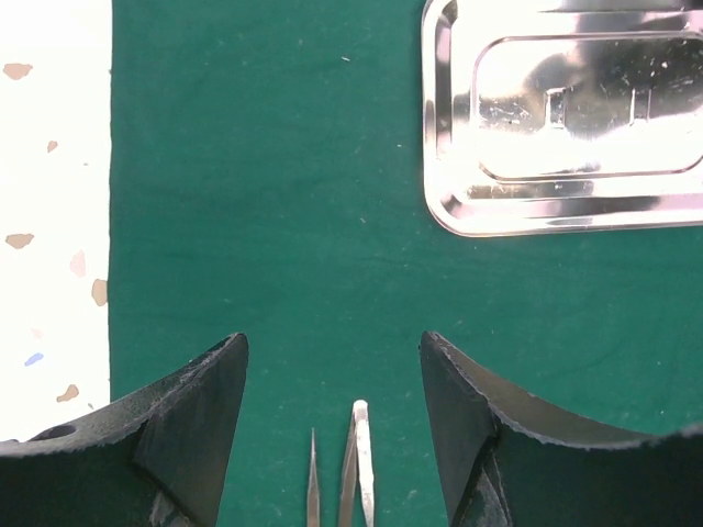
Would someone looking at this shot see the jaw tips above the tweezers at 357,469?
yes
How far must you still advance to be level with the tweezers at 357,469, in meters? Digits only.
0.022
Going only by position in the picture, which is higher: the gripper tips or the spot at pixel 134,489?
the gripper tips
